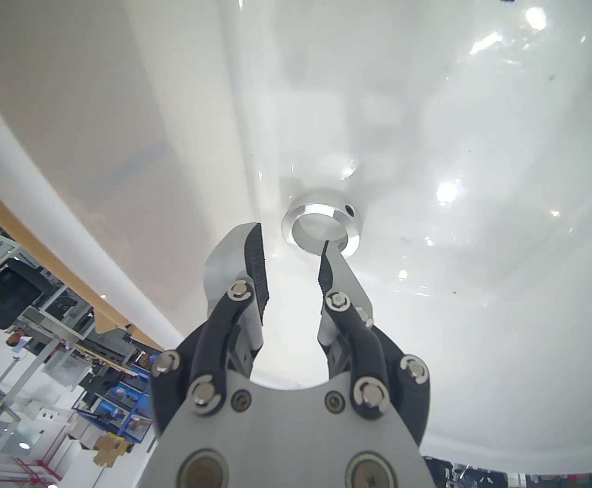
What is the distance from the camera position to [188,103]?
0.12m

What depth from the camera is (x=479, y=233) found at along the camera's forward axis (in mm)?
118

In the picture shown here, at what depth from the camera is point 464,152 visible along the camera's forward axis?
93mm

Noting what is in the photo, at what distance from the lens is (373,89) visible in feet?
0.29

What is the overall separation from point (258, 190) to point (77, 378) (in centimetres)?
463.3

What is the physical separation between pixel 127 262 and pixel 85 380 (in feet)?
15.24

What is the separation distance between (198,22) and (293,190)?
0.09m

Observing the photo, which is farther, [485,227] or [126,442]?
[126,442]

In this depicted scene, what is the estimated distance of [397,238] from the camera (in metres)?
0.14

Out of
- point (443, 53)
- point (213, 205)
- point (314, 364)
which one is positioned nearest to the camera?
point (443, 53)

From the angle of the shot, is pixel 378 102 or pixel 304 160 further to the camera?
pixel 304 160

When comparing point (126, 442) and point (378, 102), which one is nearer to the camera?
point (378, 102)

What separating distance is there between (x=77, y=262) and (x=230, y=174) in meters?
0.10

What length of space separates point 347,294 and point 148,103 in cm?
14.3

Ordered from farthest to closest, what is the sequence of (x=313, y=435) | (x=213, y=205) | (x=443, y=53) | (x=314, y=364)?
(x=314, y=364)
(x=213, y=205)
(x=443, y=53)
(x=313, y=435)

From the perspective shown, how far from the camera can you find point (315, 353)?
32.5cm

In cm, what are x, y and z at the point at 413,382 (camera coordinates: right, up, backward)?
(3.9, -4.2, -6.6)

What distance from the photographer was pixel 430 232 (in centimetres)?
12.7

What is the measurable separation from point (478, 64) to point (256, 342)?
13.7cm

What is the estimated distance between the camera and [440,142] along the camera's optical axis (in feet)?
0.31

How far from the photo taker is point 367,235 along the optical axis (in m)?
0.14

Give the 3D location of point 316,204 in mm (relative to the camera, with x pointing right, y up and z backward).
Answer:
(16, 24, -128)

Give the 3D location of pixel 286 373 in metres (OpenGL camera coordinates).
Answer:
(-0.005, -0.258, -0.446)
